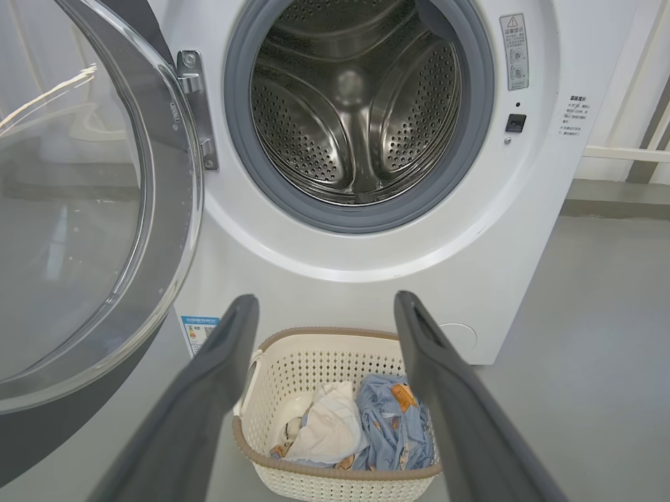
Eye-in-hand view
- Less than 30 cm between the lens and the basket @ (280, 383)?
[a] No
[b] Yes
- a
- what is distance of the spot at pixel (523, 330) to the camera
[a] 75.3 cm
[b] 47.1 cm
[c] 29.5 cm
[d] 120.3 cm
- a
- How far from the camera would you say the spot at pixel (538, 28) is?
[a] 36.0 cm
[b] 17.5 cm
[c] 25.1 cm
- a
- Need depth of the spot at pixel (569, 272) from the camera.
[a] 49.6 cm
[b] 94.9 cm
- b
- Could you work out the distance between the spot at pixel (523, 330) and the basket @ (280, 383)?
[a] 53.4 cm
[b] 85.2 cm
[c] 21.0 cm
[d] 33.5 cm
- a
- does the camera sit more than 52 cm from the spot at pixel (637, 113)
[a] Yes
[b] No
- a
